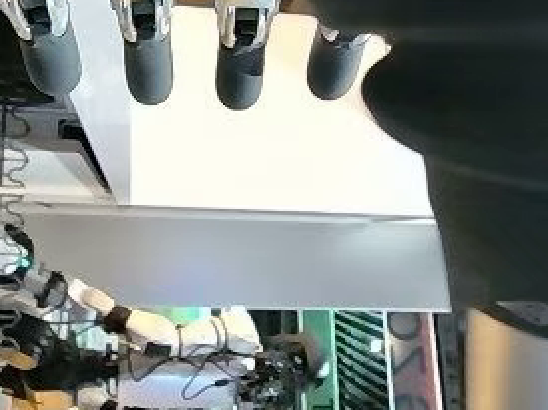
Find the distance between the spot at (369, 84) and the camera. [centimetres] About 9.3 centimetres from the camera.
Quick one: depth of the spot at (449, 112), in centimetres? It's roughly 8.5 centimetres from the lens.
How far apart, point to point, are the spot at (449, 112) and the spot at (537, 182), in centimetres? The distance is about 1.4 centimetres.
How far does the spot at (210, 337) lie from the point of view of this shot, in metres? I'd say 1.382 metres.
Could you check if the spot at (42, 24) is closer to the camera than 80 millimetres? Nope.
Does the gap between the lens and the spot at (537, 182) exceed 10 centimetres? Nope.
